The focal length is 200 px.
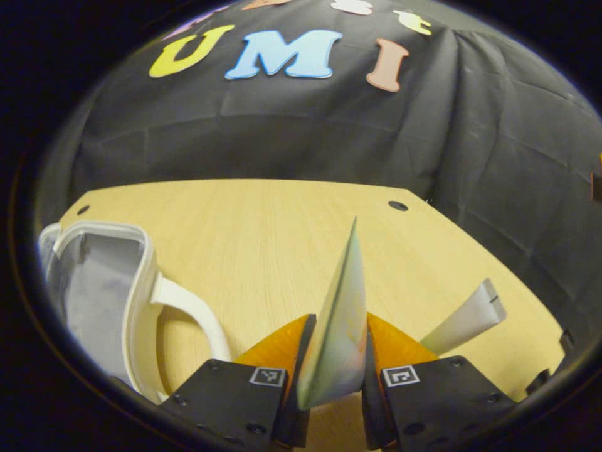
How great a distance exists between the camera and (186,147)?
60.4 cm

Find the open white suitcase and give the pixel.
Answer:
[104,295]

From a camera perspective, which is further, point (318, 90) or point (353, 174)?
point (353, 174)

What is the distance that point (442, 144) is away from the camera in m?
0.668

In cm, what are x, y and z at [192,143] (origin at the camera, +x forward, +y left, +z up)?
(60.0, 42.1, 34.0)

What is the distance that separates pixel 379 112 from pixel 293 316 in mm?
783

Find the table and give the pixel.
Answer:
[261,226]

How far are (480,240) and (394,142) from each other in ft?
1.969

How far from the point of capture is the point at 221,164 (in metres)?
0.664

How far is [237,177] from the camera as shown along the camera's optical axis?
2.309 feet

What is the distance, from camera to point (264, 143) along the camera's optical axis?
0.647 m

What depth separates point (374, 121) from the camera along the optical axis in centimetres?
62.0

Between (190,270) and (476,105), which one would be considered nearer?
(190,270)

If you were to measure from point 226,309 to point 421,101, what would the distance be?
96.6cm

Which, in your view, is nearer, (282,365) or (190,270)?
(282,365)

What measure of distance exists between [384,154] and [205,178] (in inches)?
27.92

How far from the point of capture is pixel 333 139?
66.2 centimetres

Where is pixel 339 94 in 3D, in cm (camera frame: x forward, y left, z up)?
(55.6, -11.1, 53.6)

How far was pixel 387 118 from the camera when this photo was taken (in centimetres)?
61.2
